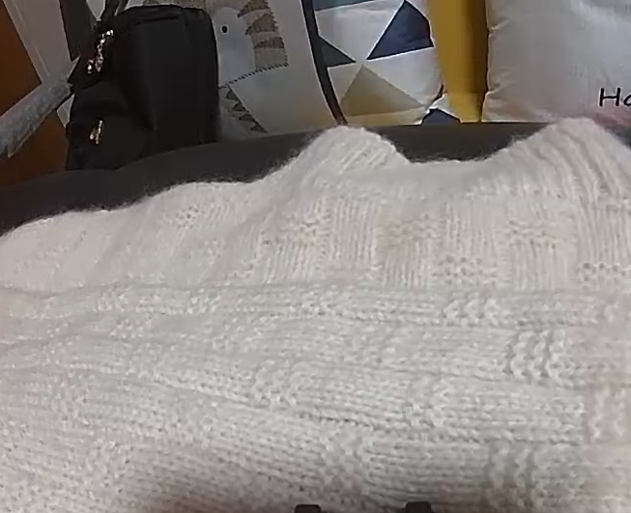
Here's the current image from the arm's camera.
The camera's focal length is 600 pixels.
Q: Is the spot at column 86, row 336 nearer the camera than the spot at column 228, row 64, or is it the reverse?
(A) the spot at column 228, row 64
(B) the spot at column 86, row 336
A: (B) the spot at column 86, row 336
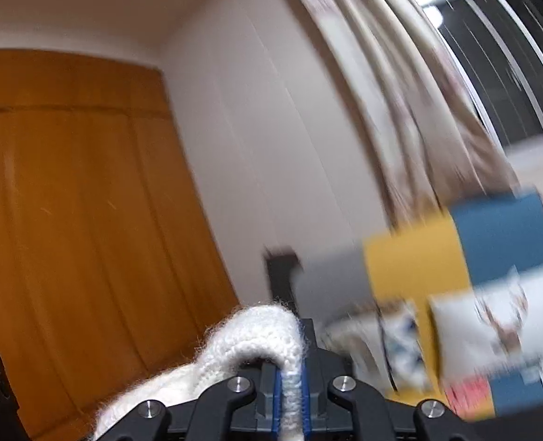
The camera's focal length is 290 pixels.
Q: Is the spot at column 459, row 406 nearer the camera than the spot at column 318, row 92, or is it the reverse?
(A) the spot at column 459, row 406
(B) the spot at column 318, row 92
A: (A) the spot at column 459, row 406
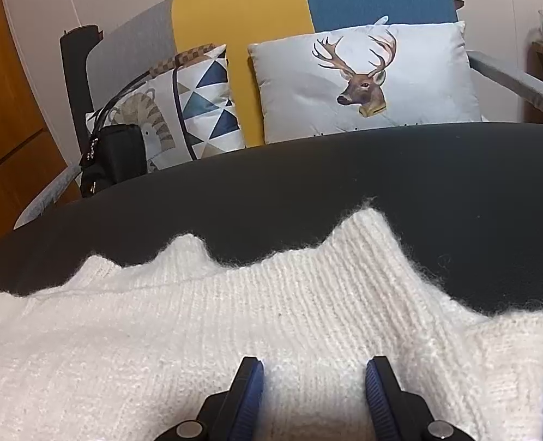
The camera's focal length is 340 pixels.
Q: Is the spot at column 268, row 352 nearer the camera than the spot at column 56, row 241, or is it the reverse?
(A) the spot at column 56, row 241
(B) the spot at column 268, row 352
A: (B) the spot at column 268, row 352
